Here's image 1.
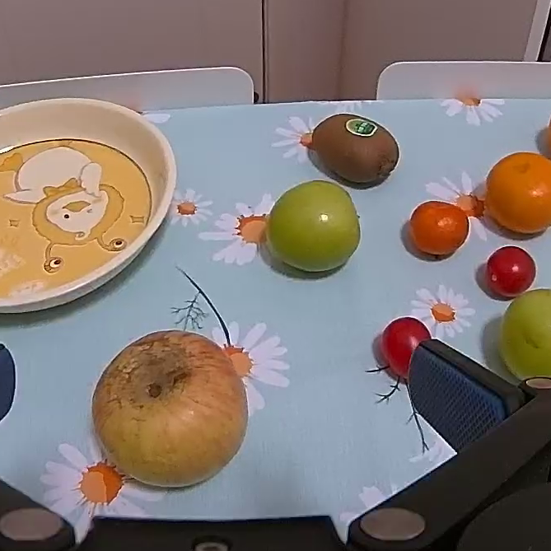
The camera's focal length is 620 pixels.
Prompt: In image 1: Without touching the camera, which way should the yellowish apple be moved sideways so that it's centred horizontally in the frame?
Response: right

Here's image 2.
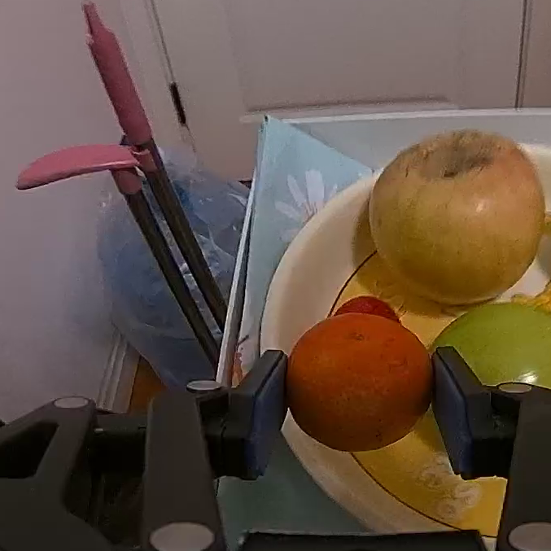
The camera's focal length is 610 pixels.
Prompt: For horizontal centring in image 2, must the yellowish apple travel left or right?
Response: left

